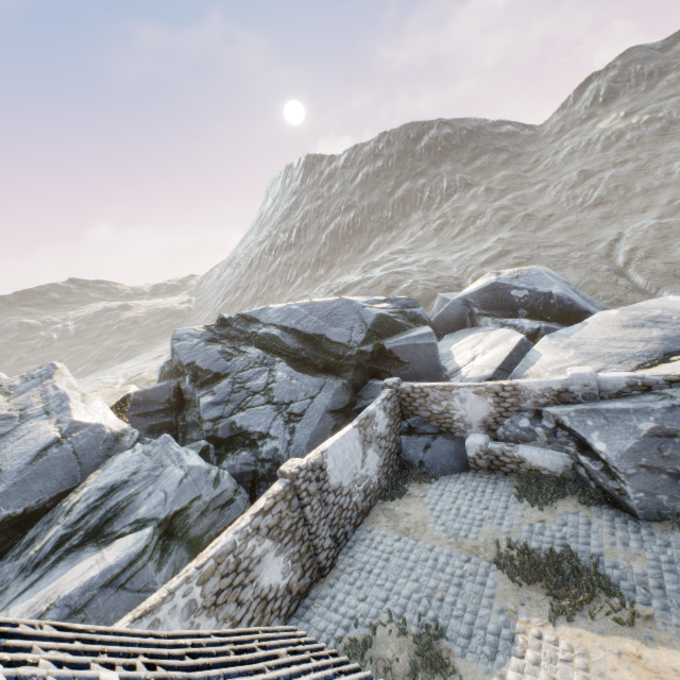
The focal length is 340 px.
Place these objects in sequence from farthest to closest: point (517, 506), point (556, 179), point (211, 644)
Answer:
point (556, 179), point (517, 506), point (211, 644)

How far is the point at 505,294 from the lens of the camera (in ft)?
63.9

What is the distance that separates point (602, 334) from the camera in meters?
14.3

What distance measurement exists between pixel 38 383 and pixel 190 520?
12142mm

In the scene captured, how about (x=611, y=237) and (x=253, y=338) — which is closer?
(x=253, y=338)

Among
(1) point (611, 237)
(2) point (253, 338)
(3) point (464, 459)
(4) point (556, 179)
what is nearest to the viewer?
(3) point (464, 459)

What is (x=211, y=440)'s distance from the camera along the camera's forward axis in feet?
47.1

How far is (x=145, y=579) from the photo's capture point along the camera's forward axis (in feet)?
28.7

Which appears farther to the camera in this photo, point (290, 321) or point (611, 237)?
point (611, 237)

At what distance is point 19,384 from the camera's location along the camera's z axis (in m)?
16.6

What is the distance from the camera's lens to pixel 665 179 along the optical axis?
143 feet

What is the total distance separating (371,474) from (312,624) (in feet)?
14.9

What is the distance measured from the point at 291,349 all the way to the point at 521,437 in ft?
35.1

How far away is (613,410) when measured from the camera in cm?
946

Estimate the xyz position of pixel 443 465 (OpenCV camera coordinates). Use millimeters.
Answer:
(3806, 4626, 12492)

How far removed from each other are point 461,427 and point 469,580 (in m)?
5.36

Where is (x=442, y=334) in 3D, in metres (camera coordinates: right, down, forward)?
(6.56, -0.37, 21.77)

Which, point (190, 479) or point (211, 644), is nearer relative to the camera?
point (211, 644)

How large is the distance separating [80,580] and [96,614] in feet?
3.09

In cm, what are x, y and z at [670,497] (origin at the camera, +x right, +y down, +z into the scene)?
(828, 395, 851)

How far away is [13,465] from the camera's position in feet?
39.0

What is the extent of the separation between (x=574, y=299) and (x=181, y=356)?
20.9 meters

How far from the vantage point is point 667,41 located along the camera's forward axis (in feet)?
249
